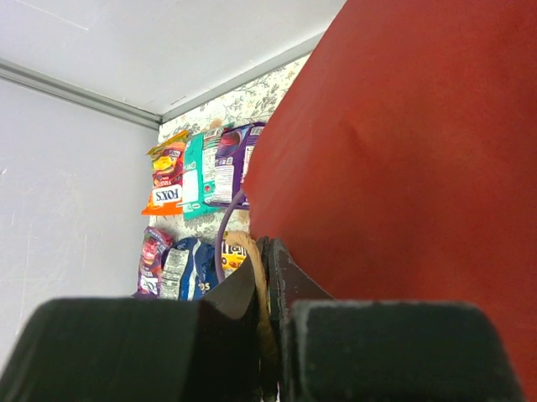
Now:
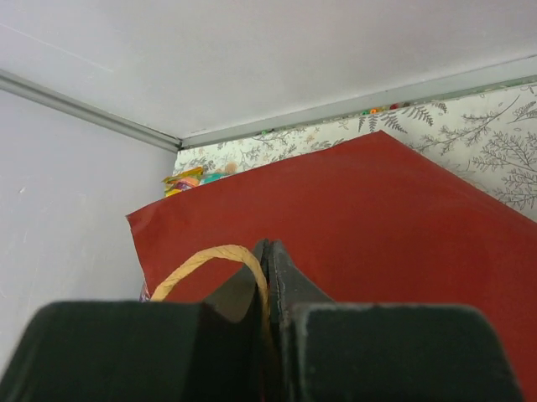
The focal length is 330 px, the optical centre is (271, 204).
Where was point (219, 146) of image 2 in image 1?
[201, 108]
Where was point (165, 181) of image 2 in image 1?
[150, 153]
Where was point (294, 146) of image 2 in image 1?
[276, 85]
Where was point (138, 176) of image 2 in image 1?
[121, 154]
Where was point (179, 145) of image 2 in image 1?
[160, 121]
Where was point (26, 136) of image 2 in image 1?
[2, 115]
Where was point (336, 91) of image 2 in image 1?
[310, 23]
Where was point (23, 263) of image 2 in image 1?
[13, 245]
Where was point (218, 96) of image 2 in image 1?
[196, 48]
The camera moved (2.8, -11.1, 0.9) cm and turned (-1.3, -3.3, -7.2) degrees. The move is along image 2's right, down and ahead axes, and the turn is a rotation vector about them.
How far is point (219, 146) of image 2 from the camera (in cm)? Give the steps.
Same point in image 1: (201, 108)
Lens distortion: small
With the camera's turn undone = (201, 108) rotated by (1.3, 3.3, 7.2) degrees = (233, 94)
Disparity in y = 94 - 146 = -52 px
Pixels from centre = 94 - 204 = -110 px
Depth = (focal length * move down - pixels from centre * move ahead) / disparity = (330 * (-11.1) - (-110) * 0.9) / (-52) = (-3663 - (-99)) / (-52) = -3564 / (-52) = 68.5 cm
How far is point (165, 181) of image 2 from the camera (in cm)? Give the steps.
Same point in image 1: (150, 153)
Lens distortion: small
With the camera's turn undone = (150, 153) rotated by (1.3, 3.3, 7.2) degrees = (178, 133)
Disparity in y = 133 - 181 = -48 px
Pixels from centre = 133 - 204 = -71 px
Depth = (focal length * move down - pixels from centre * move ahead) / disparity = (330 * (-11.1) - (-71) * 0.9) / (-48) = (-3663 - (-63.9)) / (-48) = -3599.1 / (-48) = 75.0 cm
